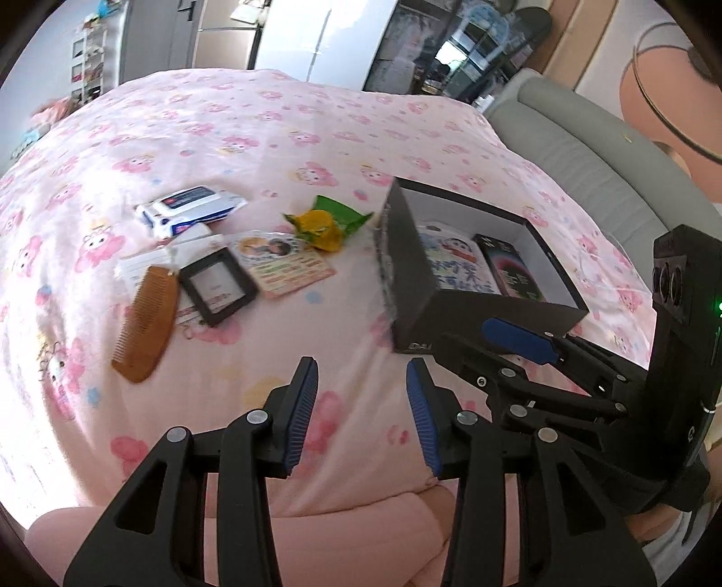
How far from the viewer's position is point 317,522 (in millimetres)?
180

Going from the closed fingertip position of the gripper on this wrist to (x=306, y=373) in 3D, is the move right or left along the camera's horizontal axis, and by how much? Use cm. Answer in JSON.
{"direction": "left", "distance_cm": 2.0}

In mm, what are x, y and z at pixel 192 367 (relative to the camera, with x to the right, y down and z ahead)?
(-160, 68, 225)

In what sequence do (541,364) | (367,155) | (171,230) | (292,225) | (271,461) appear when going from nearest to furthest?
(271,461) < (541,364) < (171,230) < (292,225) < (367,155)

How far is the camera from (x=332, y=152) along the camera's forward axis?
57.1 centimetres

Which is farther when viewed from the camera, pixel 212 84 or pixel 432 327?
pixel 212 84

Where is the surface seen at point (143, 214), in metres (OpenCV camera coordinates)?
(-0.284, -0.106, 0.272)

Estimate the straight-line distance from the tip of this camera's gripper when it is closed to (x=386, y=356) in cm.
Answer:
18.3

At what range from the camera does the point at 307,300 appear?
31.6 cm

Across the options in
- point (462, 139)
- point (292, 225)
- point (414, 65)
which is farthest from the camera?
point (414, 65)

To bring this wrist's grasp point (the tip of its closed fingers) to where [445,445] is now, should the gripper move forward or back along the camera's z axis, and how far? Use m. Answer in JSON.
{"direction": "back", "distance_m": 0.063}

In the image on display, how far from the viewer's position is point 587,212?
644 millimetres

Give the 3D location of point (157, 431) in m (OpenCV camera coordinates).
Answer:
(-0.178, 0.119, 0.175)

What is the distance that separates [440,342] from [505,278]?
338mm

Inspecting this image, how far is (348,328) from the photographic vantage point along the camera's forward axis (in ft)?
1.03

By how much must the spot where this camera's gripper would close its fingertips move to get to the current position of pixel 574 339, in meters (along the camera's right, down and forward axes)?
(0.152, -0.004, 0.022)

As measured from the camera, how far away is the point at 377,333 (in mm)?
324

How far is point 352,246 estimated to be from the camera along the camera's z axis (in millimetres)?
405

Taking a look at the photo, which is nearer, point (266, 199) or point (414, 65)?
point (266, 199)

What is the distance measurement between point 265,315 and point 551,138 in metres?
1.21

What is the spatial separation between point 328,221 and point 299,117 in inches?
19.38

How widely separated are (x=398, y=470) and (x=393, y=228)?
302 millimetres

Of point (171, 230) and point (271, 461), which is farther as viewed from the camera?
point (171, 230)

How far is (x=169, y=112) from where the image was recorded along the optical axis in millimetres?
521

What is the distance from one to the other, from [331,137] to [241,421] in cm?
70.8

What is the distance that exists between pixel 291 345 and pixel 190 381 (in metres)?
0.11

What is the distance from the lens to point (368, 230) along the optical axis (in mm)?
440
